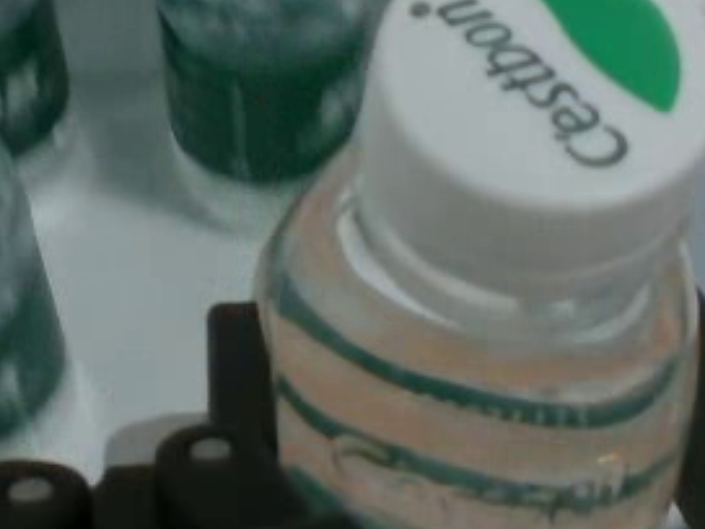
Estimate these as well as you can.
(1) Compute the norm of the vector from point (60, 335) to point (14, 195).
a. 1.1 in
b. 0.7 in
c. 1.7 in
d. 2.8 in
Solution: d
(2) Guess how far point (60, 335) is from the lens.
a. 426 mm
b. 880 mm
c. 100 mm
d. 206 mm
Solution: a
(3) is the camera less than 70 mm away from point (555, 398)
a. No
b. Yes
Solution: a
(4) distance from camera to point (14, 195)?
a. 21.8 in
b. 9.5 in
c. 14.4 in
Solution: c
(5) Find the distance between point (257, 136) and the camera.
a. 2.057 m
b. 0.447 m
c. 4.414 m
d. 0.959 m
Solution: b
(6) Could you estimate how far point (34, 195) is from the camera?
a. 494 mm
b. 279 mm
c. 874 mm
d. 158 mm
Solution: a
